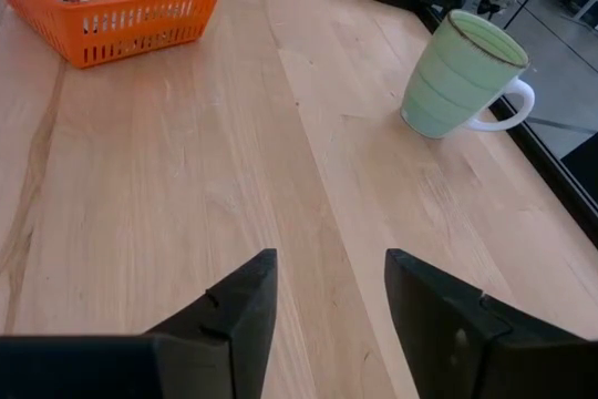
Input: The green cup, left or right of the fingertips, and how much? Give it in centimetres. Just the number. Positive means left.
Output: -14.2
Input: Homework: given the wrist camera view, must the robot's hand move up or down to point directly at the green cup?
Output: up
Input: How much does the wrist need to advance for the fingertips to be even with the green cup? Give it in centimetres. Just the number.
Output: 23.6
